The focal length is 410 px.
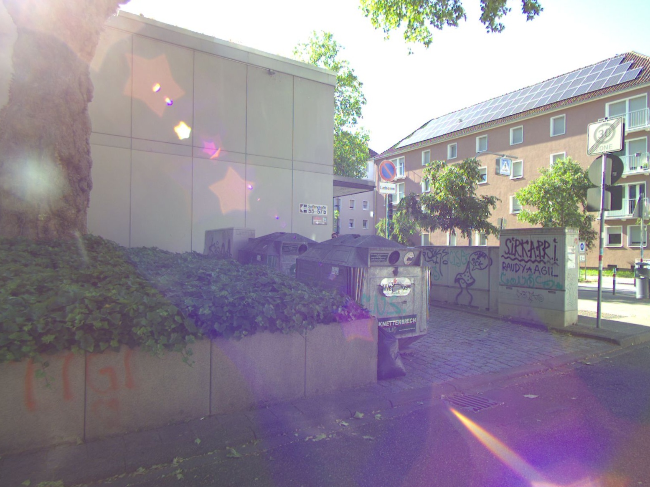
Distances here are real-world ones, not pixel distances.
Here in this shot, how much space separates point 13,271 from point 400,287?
4.59m

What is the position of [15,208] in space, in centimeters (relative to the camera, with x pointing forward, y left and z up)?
(567, 441, 49)

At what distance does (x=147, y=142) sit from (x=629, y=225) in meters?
31.2

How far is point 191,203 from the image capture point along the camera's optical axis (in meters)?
11.8

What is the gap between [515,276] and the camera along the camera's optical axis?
9.00 metres

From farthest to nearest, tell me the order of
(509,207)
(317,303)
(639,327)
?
(509,207), (639,327), (317,303)

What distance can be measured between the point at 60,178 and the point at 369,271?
4864 millimetres

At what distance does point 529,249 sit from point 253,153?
822 cm

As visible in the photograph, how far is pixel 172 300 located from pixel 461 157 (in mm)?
16144

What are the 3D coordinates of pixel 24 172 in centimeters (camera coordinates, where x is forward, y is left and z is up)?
(569, 430, 97)

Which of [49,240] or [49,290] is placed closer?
[49,290]

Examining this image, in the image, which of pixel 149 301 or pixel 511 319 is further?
pixel 511 319

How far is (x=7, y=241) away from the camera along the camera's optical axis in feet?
17.6

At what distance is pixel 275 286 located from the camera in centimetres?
453

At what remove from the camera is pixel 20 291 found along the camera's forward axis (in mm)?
3693

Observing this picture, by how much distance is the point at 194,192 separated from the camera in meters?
11.8

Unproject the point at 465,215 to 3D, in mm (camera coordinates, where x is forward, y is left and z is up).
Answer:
(16927, -5681, 1085)

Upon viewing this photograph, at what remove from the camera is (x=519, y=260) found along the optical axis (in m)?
8.90

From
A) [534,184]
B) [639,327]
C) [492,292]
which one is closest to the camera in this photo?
[639,327]

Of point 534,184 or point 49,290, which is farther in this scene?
point 534,184

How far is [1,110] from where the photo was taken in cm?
573

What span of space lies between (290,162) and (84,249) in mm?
8595

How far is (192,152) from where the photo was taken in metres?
11.8
